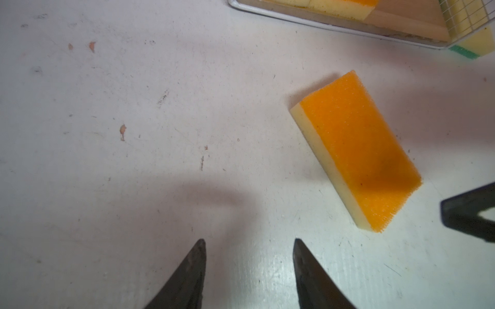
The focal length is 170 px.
Judging from the image, the sponge near (370, 170) is about 11.5 centimetres long.
From the lens, the sponge near (370, 170) is about 14.8 centimetres away.
